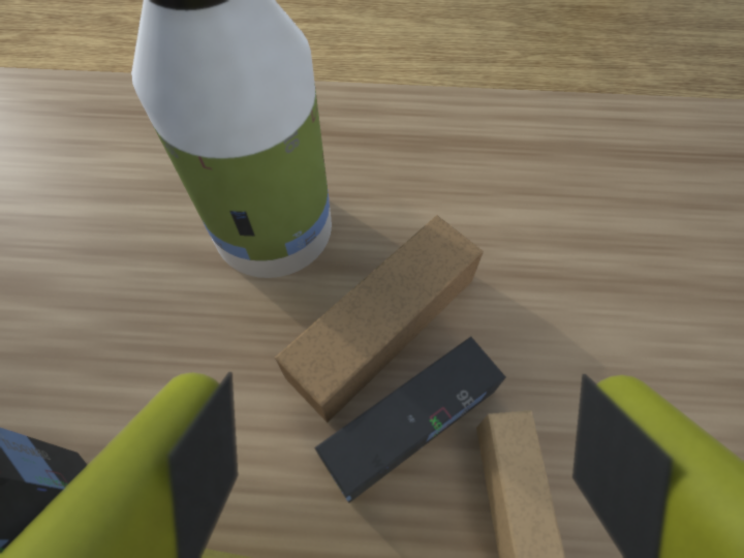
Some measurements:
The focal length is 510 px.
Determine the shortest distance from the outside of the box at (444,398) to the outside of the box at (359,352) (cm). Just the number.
0.9

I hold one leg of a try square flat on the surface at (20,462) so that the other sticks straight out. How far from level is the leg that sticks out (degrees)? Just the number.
0

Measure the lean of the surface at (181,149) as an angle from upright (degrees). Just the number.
1

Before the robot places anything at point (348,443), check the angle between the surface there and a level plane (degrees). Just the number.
0

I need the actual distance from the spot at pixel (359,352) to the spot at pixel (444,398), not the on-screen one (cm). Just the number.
3.4

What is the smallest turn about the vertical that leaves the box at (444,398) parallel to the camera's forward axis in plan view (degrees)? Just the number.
54

